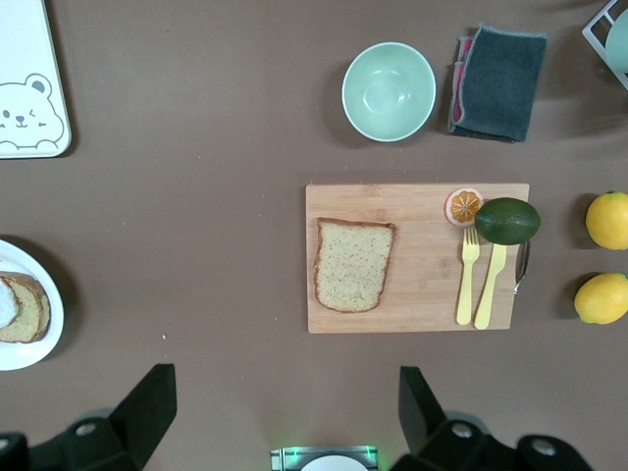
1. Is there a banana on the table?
No, there is no banana in view.
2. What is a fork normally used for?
Picking up and eating food
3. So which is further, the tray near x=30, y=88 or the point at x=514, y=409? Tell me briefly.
The point at x=514, y=409 is more distant.
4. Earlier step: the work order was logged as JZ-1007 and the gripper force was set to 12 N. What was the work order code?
JZ-1007
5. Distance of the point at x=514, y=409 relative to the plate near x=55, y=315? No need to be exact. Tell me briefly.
About 78 centimetres, straight-line.
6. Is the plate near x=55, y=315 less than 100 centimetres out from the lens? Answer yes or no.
Yes.
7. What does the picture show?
A tabletop seen from above, with a wooden board holding bread, an avocado, a citrus slice and yellow cutlery, surrounded by a bowl, folded cloths, lemons and a plate, with dark gripper parts at the bottom edge.
